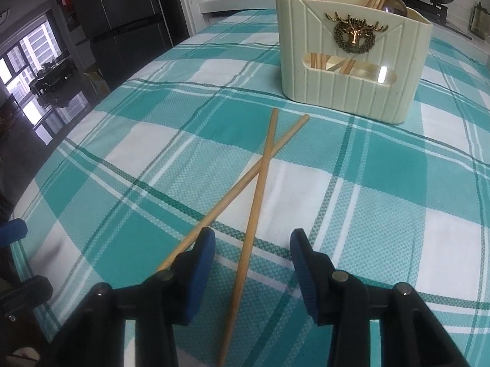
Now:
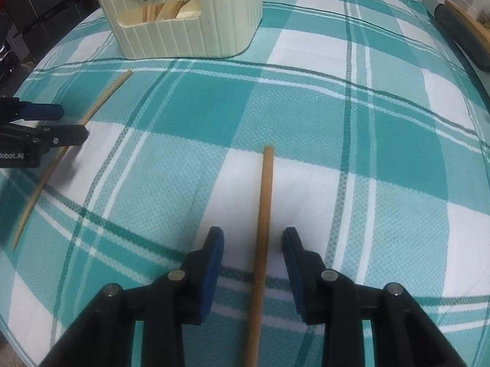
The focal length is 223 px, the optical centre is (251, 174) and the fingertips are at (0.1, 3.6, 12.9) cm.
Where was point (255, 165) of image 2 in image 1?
[443, 221]
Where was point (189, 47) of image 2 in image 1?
[368, 108]
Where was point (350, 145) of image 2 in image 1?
[482, 207]
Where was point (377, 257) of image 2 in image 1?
out of view
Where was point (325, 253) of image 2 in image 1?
[478, 280]
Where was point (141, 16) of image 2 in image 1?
[319, 62]
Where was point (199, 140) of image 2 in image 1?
[405, 198]
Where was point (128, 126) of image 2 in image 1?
[336, 175]
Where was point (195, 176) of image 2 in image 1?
[410, 229]
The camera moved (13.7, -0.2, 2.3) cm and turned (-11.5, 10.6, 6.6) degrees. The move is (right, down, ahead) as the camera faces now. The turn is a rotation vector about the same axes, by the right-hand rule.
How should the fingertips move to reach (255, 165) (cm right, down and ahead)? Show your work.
In image 1: (443, 221)
Lens distortion: too large to triangulate
Depth by eye ≈ 14.4 cm
Right of the camera = (x − centre x) × depth / focal length = (255 − 251) × 14.4 / 223 = 0.3 cm
Down from the camera = (y − centre y) × depth / focal length = (165 − 174) × 14.4 / 223 = -0.6 cm
Offset = (right, down, depth) − fingertips = (0.3, -0.6, 14.4) − (0.1, 3.6, 12.9) = (0.2, -4.2, 1.5) cm
Between the fingers? no
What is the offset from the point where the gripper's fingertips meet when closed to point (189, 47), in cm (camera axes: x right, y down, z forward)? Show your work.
In image 1: (368, 108)
Lens distortion: too large to triangulate
Depth by eye ≈ 18.6 cm
Right of the camera ≈ -6.1 cm
Down from the camera ≈ -12.4 cm
Offset = (right, down, depth) − fingertips = (-6.1, -12.4, 18.6) − (0.1, 3.6, 12.9) = (-6.2, -16.0, 5.7) cm
Between the fingers? no
